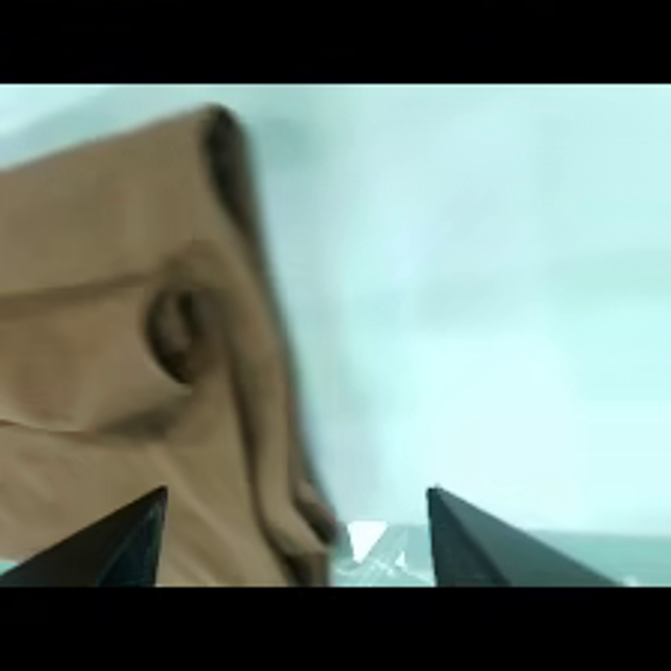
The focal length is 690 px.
How far away from the viewer does the point at x=438, y=310 sit?
1. 4 inches 2. 8 inches 3. 15 inches 4. 27 inches
2
Please report the distance between the lens and the point at x=372, y=489.
1. 80 inches 2. 20 inches 3. 10 inches 4. 39 inches
3
please estimate depth for the point at x=307, y=450
1. 19 inches 2. 10 inches
2
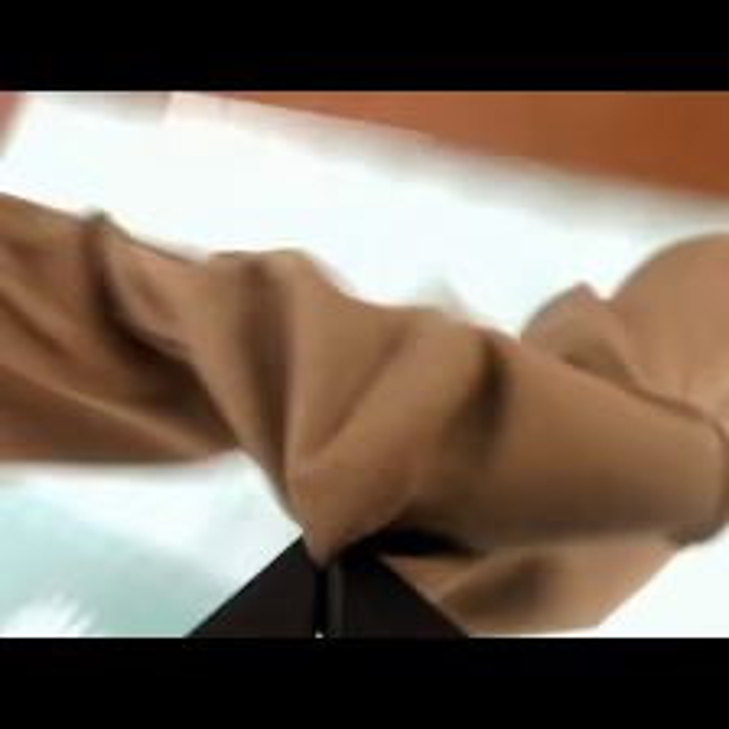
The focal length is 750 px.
How far away from the viewer does the point at x=122, y=115 sit?
1. 22 inches 2. 46 inches 3. 15 inches 4. 31 inches
4
Please report the distance between the lens and the point at x=447, y=183.
1. 25 inches 2. 15 inches
1
please estimate depth for the point at x=467, y=248
1. 38 inches 2. 24 inches
2
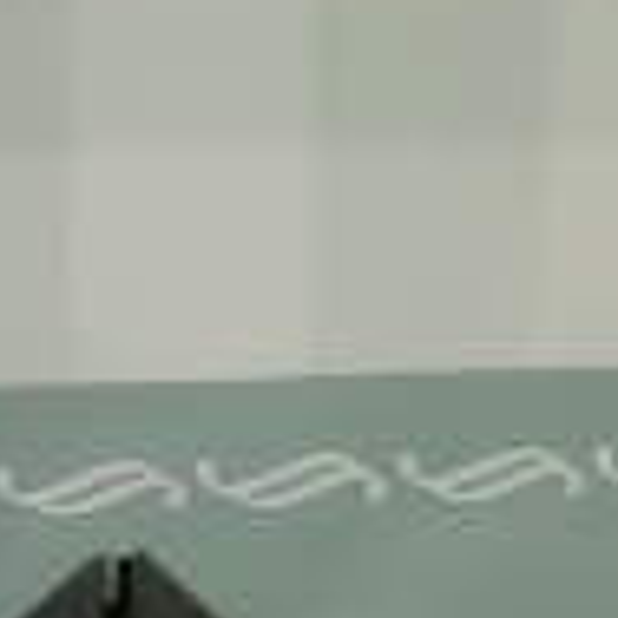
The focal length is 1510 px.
How far away from the viewer does the point at x=575, y=285 sit?
1. 7 inches 2. 11 inches 3. 19 inches 4. 31 inches
2
Please report the distance between the lens and the point at x=128, y=305.
1. 11 inches 2. 6 inches 3. 3 inches
1
please estimate depth for the point at x=279, y=345
1. 3 inches 2. 6 inches 3. 1 inch 4. 11 inches
4
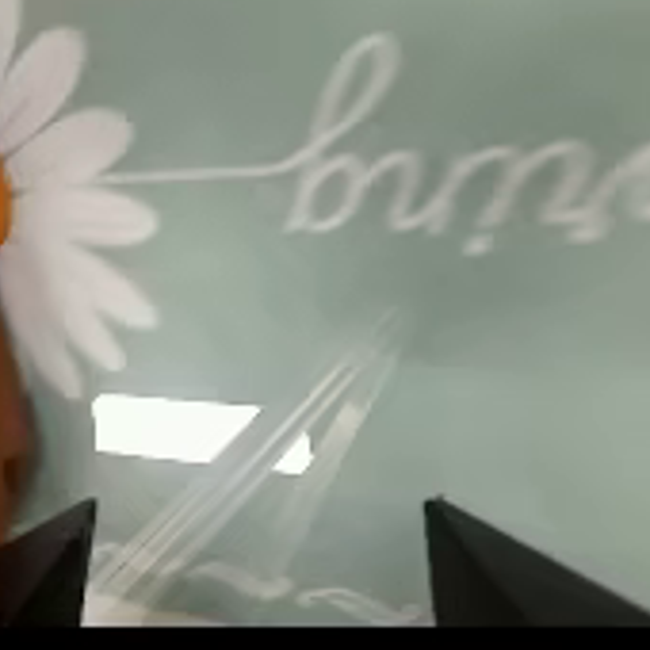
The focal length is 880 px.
How far away from the viewer does the point at x=560, y=300 sit?
1. 14 inches 2. 56 inches 3. 28 inches 4. 7 inches
4
Please report the distance between the lens and the point at x=21, y=391.
1. 21 inches 2. 10 inches 3. 93 inches 4. 44 inches
2
please estimate depth for the point at x=78, y=590
1. 7 inches 2. 5 inches 3. 3 inches
1
